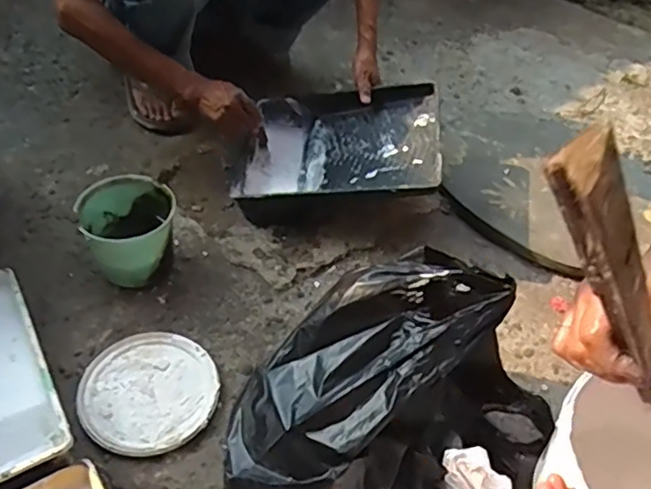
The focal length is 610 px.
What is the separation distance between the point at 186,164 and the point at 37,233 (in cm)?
30.2

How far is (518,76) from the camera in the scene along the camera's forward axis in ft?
5.02

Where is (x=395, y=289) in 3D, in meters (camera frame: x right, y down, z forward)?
(0.083, 0.054, 0.730)

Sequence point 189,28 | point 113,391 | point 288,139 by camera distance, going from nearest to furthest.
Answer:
1. point 113,391
2. point 189,28
3. point 288,139

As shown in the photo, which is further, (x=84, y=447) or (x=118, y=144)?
(x=118, y=144)

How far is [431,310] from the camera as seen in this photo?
2.324 ft

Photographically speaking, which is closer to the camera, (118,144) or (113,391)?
(113,391)

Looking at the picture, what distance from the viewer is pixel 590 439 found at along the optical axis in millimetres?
718

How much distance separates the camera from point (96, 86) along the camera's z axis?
52.13 inches

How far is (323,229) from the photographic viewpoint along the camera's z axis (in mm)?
1052

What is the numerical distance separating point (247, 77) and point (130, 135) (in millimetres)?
298

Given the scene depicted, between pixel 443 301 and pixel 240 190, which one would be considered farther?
pixel 240 190

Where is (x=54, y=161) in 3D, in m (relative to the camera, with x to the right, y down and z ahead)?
(-0.508, -0.156, 1.150)

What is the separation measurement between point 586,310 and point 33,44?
1403mm

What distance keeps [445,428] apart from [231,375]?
0.31 metres

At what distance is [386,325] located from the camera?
2.418 ft

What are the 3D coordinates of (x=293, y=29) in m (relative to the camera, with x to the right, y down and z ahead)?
(-0.069, -0.465, 1.328)

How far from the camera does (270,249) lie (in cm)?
103.0

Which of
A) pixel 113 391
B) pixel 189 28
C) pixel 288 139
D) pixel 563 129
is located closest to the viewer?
pixel 113 391

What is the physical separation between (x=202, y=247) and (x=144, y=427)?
1.070 ft

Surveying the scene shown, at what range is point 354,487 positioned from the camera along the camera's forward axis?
0.69 meters

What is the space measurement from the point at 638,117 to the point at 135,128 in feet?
3.78

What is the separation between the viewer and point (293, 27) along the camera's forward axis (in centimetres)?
132.5
